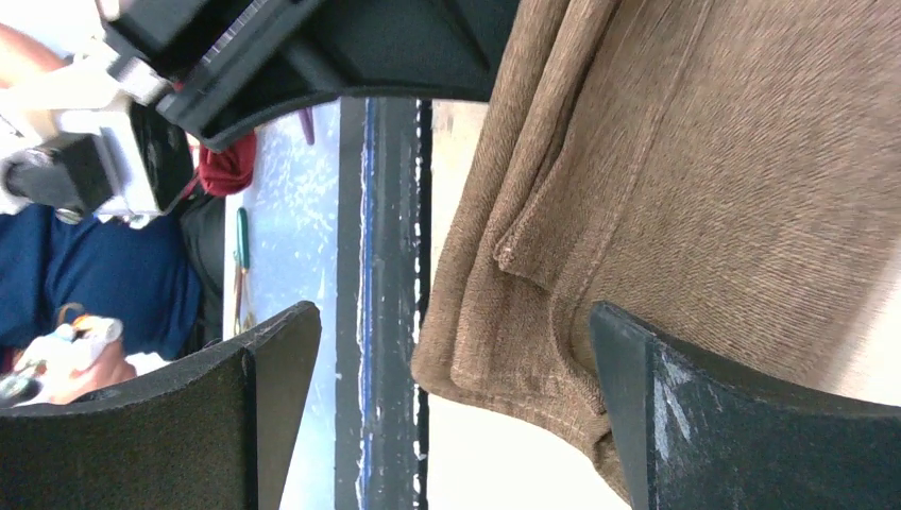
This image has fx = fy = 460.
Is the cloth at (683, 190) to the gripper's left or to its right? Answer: I'd say right.
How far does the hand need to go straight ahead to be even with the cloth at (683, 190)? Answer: Looks like 2.6cm.
